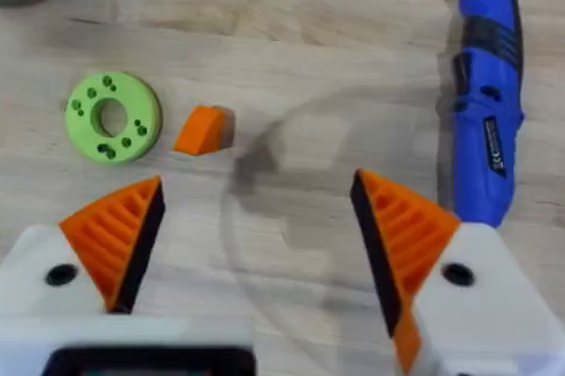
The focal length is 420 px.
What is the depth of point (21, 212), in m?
0.438
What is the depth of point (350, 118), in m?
0.396
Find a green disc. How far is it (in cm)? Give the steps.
Position in the image: (108, 87)
Endpoints: (66, 118), (160, 118)
Apparent size = 160 - 66 = 94 px
Real size ~ 9.2 cm
Depth = focal length * real size / apparent size = 420 * 9.2 / 94 = 41.1 cm
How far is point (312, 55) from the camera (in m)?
0.396
